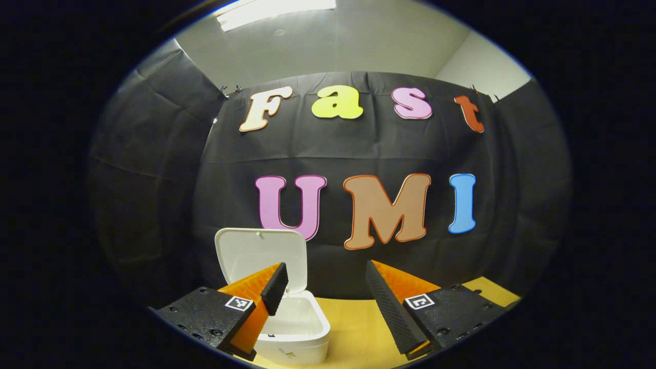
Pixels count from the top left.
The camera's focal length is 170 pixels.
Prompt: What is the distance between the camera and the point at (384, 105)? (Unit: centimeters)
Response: about 60.1 centimeters

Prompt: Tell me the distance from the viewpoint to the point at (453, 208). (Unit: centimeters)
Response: about 48.8 centimeters

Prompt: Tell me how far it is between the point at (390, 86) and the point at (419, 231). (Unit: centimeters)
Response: about 75.5 centimeters

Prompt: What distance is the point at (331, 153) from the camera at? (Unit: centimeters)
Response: about 59.9 centimeters

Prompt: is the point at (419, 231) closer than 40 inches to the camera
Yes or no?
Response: yes

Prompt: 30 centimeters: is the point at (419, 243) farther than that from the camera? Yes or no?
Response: yes

